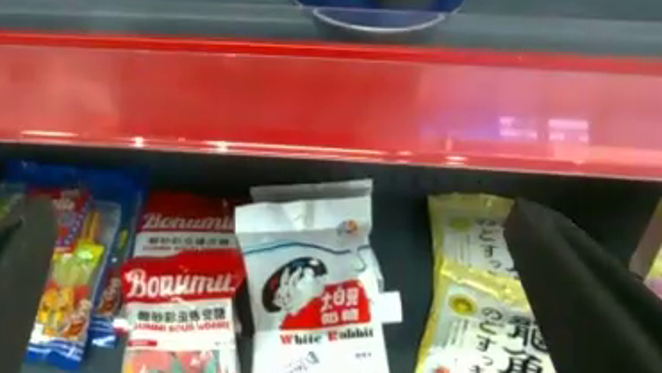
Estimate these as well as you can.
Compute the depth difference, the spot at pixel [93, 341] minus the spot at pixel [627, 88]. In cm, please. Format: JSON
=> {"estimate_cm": 32.0}
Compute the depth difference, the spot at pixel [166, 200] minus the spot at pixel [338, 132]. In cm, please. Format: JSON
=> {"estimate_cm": 44.6}
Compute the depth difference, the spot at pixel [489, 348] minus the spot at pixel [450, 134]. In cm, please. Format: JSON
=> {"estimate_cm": 35.5}
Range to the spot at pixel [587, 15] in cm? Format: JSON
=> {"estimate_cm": 22.0}
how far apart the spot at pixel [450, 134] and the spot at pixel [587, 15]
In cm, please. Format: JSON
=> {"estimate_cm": 5.8}
